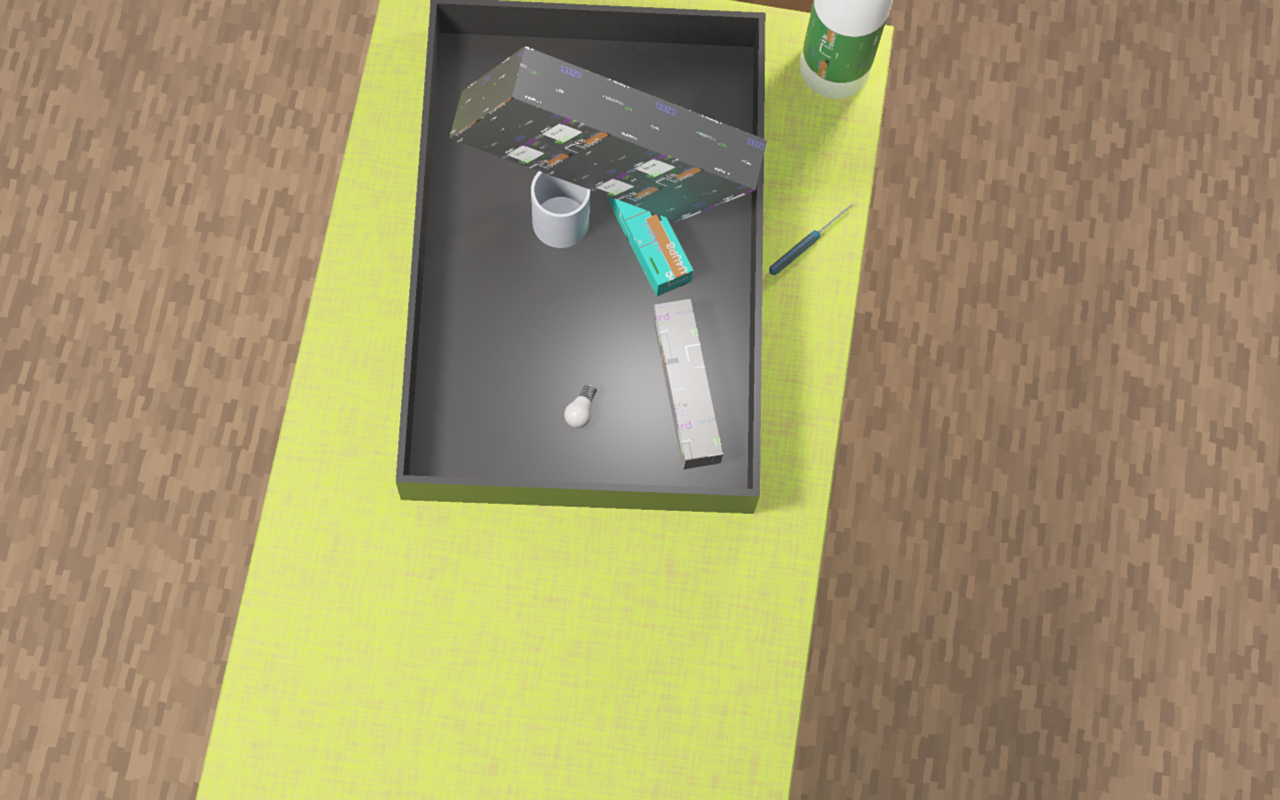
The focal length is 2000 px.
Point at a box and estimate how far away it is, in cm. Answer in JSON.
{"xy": [687, 384], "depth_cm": 226.6}
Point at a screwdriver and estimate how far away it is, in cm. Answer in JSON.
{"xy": [800, 247], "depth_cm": 235.6}
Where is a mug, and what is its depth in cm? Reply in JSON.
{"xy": [559, 211], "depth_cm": 236.6}
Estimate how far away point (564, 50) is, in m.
2.44
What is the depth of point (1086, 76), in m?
3.19
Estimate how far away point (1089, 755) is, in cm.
284.4
